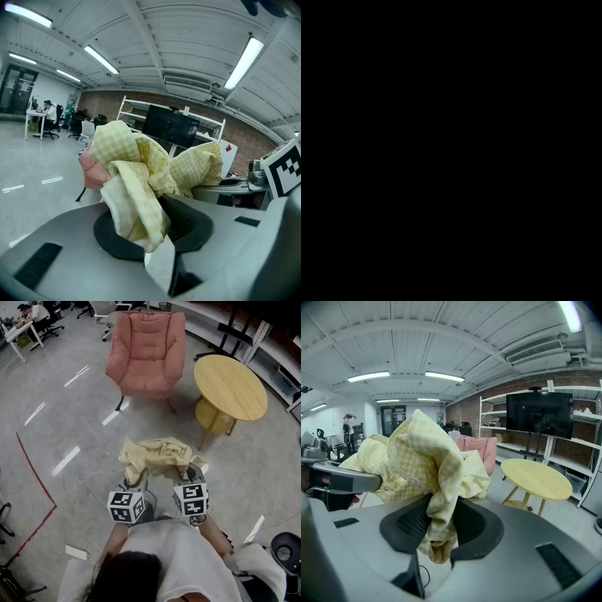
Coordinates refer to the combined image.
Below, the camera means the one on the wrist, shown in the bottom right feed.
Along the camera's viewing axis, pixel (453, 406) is 5508 mm out.
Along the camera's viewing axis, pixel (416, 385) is 3280 mm out.
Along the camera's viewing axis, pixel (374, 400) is 3608 mm out.
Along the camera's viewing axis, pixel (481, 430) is 3528 mm out.
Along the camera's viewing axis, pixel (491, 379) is 2753 mm out.
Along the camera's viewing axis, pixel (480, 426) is 2758 mm out.
